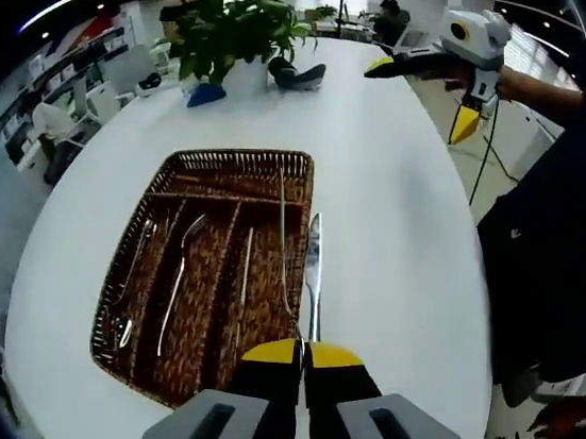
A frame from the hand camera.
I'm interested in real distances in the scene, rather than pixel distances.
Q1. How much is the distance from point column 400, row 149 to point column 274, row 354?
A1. Around 46 cm

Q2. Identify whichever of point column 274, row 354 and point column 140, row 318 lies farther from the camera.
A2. Point column 140, row 318

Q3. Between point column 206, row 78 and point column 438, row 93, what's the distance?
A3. Around 324 cm

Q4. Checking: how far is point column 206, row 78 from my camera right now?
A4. Around 52 cm

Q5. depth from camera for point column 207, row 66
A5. Around 42 cm

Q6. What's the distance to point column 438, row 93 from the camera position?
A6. Around 232 cm

